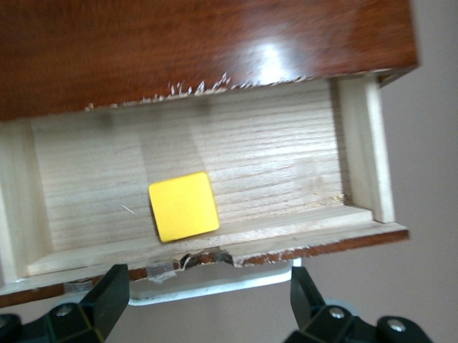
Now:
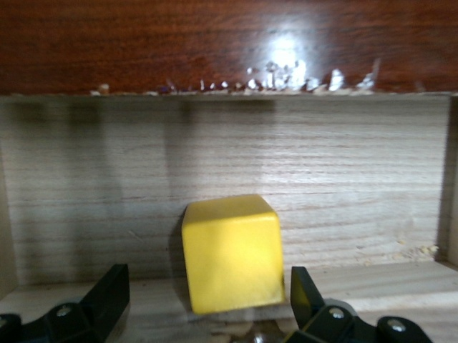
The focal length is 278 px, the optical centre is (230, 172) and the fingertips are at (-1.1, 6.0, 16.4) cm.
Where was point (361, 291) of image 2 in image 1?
[279, 224]
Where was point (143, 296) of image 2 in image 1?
[134, 244]
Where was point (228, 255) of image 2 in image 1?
[178, 201]
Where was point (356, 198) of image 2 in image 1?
[276, 165]
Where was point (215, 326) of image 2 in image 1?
[179, 251]
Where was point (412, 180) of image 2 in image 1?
[315, 148]
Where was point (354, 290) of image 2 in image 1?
[275, 224]
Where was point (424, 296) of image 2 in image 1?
[321, 220]
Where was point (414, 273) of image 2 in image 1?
[323, 212]
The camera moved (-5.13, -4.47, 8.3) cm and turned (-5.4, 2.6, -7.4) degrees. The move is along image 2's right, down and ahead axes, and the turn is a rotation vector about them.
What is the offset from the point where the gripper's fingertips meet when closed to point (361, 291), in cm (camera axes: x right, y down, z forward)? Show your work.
Match in image 1: (279, 224)
Lens distortion: small
Corrected for the turn = (279, 224) rotated by (5.4, -2.6, 7.4) degrees = (260, 202)
Parallax in x = 260 - 361 = -101 px
Pixels from centre = 260 - 230 = 30 px
Depth = (focal length * move right - pixels from centre * move ahead) / parallax = (278 * (-5.13) - 30 * 8.3) / (-101) = (-1426.14 - 249) / (-101) = -1675.14 / (-101) = 16.6 cm
Right of the camera = (x - centre x) * depth / focal length = (361 - 230) * 16.6 / 278 = 7.8 cm
Down from the camera = (y - centre y) * depth / focal length = (291 - 172) * 16.6 / 278 = 7.1 cm
From the fingertips = (right, down, depth) - fingertips = (7.8, 7.1, 16.6) - (-1.1, 6.0, 16.4) = (8.9, 1.1, 0.2) cm
Is that point where the fingertips would close? no
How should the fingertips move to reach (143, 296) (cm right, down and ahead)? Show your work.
Match in image 1: (134, 244)
Lens distortion: small
Corrected for the turn = (134, 244) rotated by (5.4, -2.6, 7.4) degrees = (115, 204)
Parallax in y = 204 - 296 = -92 px
Pixels from centre = 204 - 172 = 32 px
Depth = (focal length * move down - pixels from centre * move ahead) / parallax = (278 * (-4.47) - 32 * 8.3) / (-92) = (-1242.66 - 265.6) / (-92) = -1508.26 / (-92) = 16.4 cm
Right of the camera = (x - centre x) * depth / focal length = (143 - 230) * 16.4 / 278 = -5.1 cm
Down from the camera = (y - centre y) * depth / focal length = (296 - 172) * 16.4 / 278 = 7.3 cm
From the fingertips = (right, down, depth) - fingertips = (-5.1, 7.3, 16.4) - (-1.1, 6.0, 16.4) = (-4.0, 1.3, 0.0) cm
Is that point where the fingertips would close? maybe
